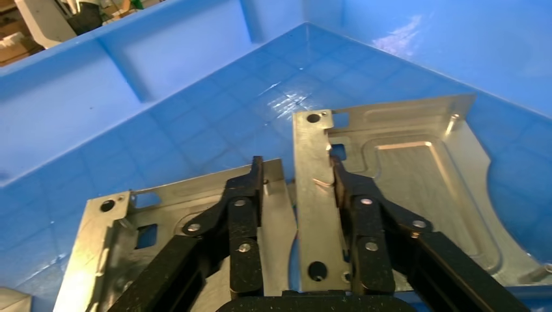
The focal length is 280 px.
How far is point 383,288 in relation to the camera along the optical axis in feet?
0.26

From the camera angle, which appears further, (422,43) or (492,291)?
(422,43)

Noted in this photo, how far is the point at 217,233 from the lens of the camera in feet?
0.36

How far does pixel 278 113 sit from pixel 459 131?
147 millimetres

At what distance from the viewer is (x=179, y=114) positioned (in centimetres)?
28.6

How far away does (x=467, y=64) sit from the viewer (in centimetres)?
24.2

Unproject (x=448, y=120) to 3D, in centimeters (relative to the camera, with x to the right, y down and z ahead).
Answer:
(13.1, -3.0, 21.3)

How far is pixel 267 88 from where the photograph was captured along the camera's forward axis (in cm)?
28.9

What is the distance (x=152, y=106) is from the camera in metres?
0.30

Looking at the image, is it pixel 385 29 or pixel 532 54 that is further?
pixel 385 29

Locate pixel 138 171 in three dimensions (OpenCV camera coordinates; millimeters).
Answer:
(-120, 10, 245)

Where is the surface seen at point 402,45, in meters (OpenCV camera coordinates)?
(0.125, -0.113, 0.279)

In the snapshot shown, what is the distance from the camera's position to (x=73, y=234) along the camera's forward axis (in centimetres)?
21.5

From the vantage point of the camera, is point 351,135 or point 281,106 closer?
point 351,135

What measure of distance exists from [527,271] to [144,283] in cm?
18.8

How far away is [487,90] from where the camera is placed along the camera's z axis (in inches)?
9.49

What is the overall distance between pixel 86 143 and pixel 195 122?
0.373ft

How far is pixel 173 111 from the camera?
290 millimetres

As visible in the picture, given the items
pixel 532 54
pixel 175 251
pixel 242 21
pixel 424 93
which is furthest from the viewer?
pixel 242 21

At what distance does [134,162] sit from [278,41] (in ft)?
0.71

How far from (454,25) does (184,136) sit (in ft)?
0.83

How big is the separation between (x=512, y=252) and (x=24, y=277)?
315 mm

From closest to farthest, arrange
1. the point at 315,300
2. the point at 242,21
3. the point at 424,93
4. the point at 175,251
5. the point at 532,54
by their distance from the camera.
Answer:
the point at 315,300 → the point at 175,251 → the point at 532,54 → the point at 424,93 → the point at 242,21
